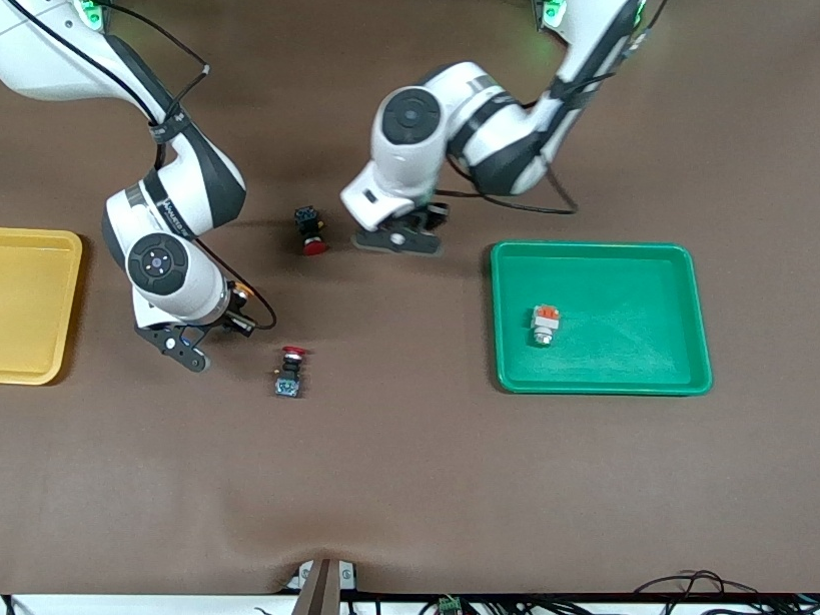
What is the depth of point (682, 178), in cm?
117.0
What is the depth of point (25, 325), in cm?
109.4
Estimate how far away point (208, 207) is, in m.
0.793
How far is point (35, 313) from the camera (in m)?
1.102
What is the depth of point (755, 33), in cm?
127.9
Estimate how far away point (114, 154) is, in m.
1.208
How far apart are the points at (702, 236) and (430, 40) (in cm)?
61.0
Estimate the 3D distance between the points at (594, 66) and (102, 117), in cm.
89.0
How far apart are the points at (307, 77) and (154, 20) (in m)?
0.340
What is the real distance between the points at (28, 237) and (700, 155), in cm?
121.0
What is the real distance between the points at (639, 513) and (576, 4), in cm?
74.4
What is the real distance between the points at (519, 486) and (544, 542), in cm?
8.3
